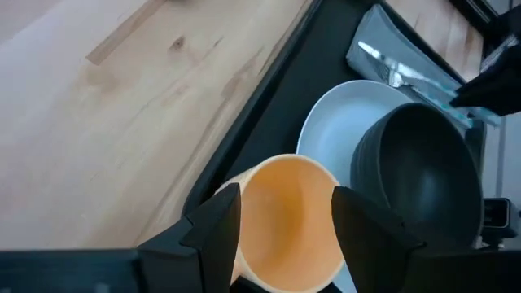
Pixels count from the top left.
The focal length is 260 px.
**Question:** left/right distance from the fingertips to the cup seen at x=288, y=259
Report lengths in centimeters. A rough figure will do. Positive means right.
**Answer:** 1

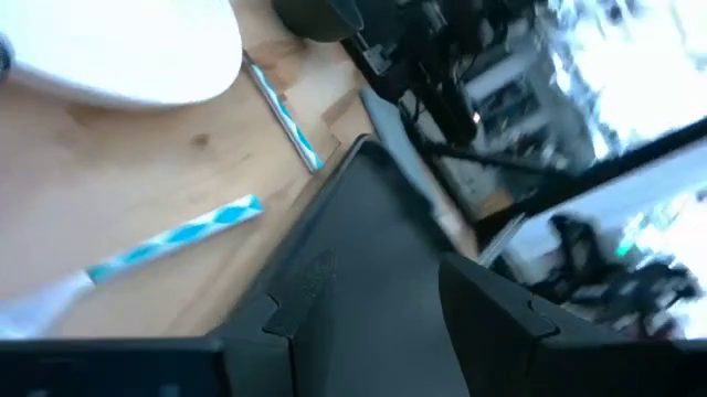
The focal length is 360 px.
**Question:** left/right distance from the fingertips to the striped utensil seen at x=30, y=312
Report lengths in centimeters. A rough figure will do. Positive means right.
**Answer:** -13

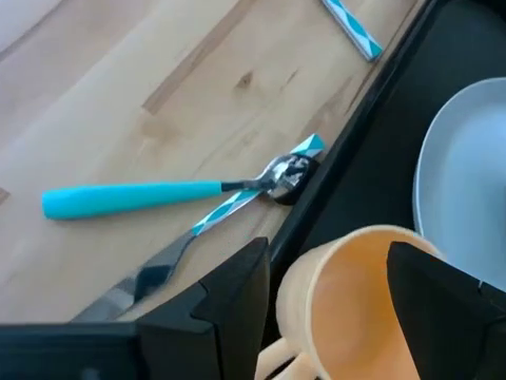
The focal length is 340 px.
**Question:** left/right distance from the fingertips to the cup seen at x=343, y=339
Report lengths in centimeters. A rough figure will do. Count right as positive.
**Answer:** 2

